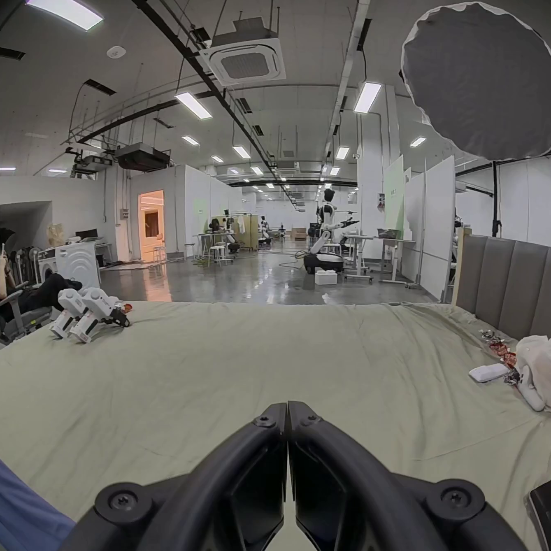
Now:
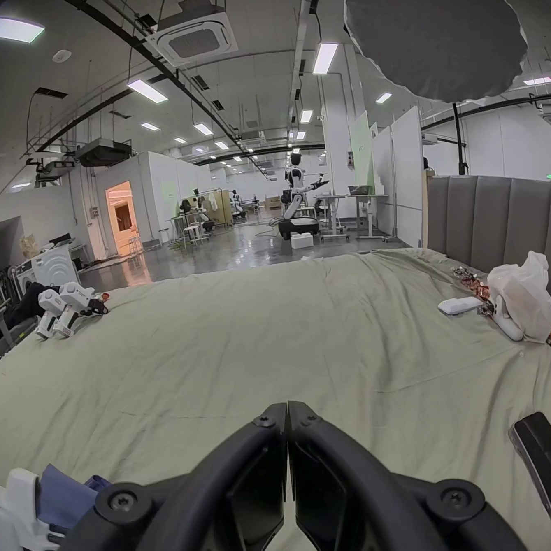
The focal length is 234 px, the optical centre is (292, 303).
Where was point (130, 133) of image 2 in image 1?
[170, 144]
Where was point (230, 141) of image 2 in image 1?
[265, 167]
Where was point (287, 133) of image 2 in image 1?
[321, 167]
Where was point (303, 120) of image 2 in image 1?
[339, 156]
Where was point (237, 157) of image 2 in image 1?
[270, 184]
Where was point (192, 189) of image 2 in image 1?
[223, 209]
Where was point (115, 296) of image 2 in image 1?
[138, 309]
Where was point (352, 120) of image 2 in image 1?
[386, 162]
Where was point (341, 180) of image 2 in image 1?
[370, 221]
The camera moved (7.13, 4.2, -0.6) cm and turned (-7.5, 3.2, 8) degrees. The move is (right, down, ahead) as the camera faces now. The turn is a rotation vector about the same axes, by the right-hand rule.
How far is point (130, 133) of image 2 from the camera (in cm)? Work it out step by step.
Match in image 1: (170, 144)
Lens distortion: too large to triangulate
Estimated depth ≈ 461.1 cm
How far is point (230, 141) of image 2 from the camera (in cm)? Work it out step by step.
Match in image 1: (265, 167)
Lens distortion: too large to triangulate
Estimated depth ≈ 615.2 cm
